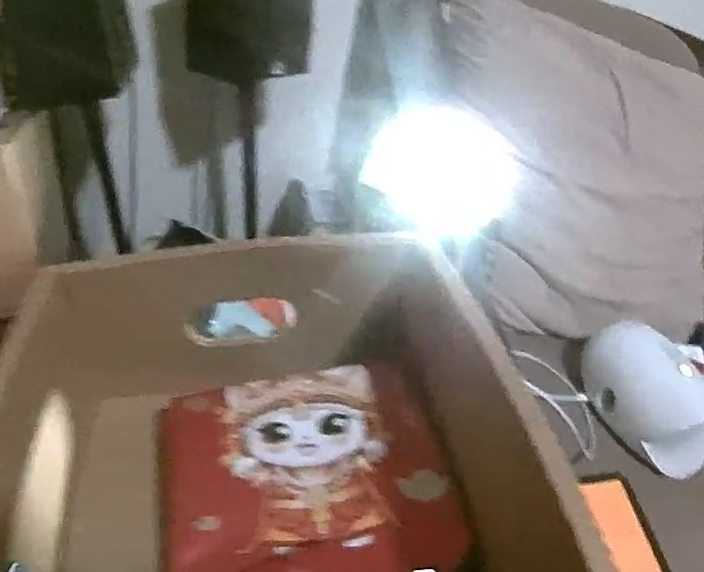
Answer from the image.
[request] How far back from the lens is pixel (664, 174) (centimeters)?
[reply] 87 cm
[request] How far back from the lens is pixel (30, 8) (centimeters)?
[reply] 61 cm
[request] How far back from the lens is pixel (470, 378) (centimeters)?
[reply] 29 cm
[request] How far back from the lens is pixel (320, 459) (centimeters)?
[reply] 31 cm
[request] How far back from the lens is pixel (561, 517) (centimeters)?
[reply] 19 cm
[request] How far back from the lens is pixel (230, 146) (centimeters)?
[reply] 108 cm
